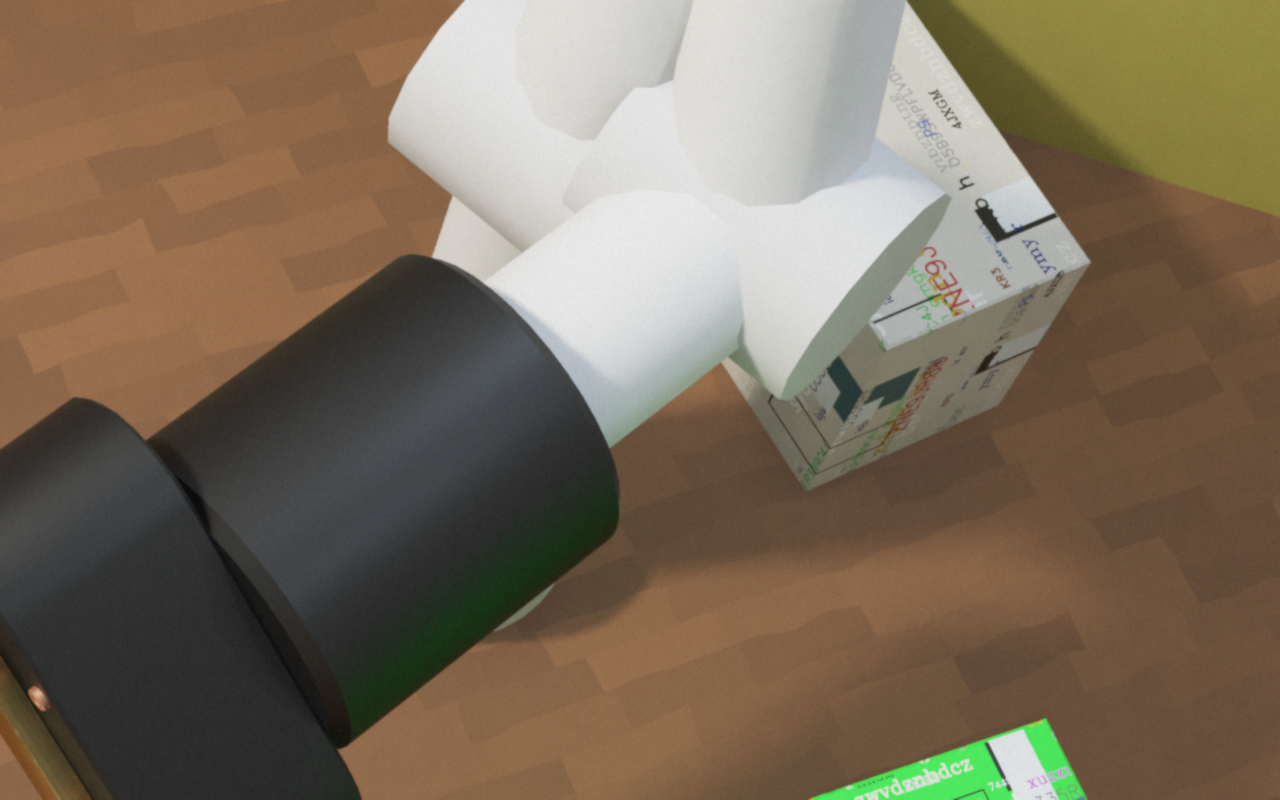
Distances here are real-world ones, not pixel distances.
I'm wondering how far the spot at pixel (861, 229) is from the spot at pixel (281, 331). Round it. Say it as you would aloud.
eleven inches
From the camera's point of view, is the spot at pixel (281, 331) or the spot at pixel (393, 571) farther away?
the spot at pixel (281, 331)
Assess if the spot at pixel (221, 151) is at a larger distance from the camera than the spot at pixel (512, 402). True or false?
true
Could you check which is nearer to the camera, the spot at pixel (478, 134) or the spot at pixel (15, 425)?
the spot at pixel (478, 134)
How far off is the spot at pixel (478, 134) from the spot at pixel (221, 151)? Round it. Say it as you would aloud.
nine inches
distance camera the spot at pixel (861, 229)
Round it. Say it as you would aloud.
twenty-seven inches
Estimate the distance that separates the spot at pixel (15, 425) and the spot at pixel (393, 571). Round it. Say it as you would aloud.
eleven inches
